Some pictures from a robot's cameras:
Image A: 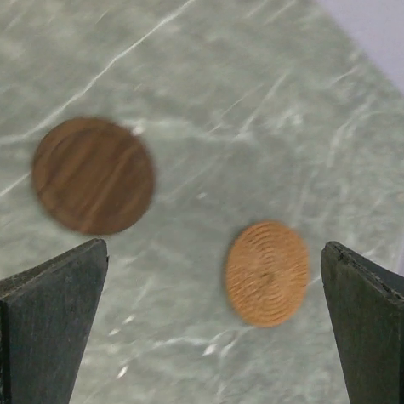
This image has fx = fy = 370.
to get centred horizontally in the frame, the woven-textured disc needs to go left.
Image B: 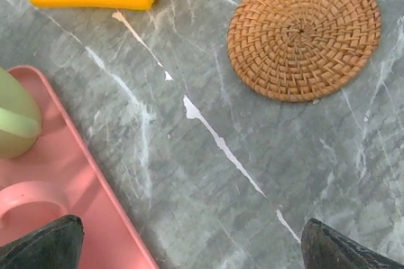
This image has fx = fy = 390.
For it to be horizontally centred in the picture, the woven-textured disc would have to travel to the left.
